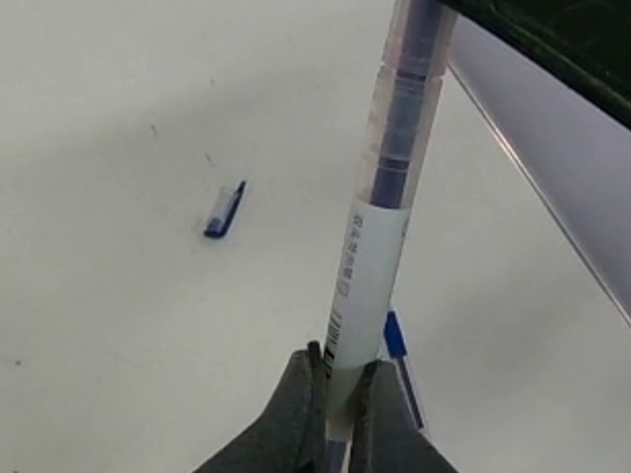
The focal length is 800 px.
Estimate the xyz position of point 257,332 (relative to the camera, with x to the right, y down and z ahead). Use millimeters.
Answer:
(-32, 55, 457)

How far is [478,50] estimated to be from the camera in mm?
719

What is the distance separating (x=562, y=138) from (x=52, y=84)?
1.420 feet

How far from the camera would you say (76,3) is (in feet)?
1.641

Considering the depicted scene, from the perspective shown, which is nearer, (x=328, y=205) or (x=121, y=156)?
(x=121, y=156)

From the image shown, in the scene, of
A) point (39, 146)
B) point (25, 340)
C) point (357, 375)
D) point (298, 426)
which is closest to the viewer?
point (298, 426)

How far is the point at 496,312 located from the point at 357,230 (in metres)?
0.456

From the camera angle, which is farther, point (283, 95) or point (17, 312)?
point (283, 95)

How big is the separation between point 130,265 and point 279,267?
0.304 ft

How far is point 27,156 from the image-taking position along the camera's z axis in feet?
1.430

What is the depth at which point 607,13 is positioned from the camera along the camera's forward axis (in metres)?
0.111

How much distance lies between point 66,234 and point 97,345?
0.062m

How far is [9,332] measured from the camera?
1.269ft

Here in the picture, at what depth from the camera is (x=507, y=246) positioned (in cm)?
61.0

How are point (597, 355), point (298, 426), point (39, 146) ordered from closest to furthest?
point (298, 426) → point (39, 146) → point (597, 355)

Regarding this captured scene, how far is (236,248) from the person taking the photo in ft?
1.563

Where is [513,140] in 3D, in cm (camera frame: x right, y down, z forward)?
(18.3, -8.8, 73.3)

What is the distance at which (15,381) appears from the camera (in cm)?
37.7

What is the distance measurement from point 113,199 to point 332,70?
216mm

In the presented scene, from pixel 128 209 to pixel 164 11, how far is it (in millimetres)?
155

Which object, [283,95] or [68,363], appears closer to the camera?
[68,363]

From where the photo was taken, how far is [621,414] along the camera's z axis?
1.949 ft

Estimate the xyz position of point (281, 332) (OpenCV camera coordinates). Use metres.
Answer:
(-0.019, 0.056, 0.466)
